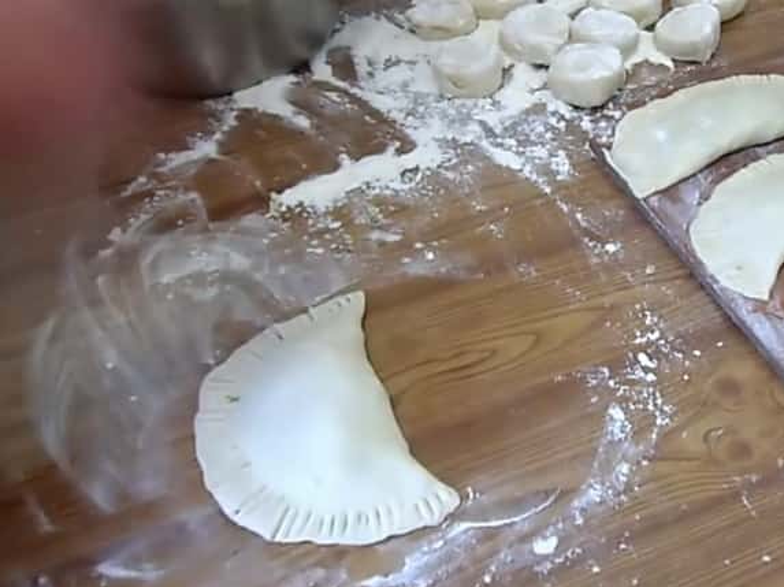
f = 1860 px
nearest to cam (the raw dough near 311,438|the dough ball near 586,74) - the raw dough
